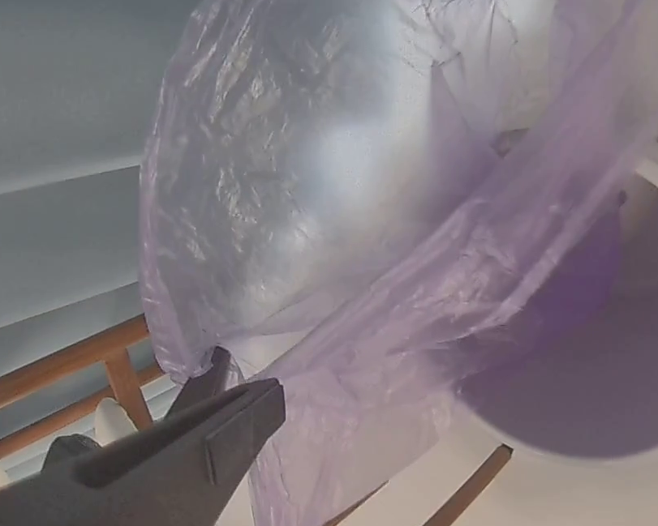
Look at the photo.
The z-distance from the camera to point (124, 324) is 0.495 m.
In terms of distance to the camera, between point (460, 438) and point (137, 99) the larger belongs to point (460, 438).
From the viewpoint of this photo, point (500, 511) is 0.627 m away.
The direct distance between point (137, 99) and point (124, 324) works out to 0.270 m.
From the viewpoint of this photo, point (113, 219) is 0.452 m away.
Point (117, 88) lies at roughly 0.311 m from the camera.
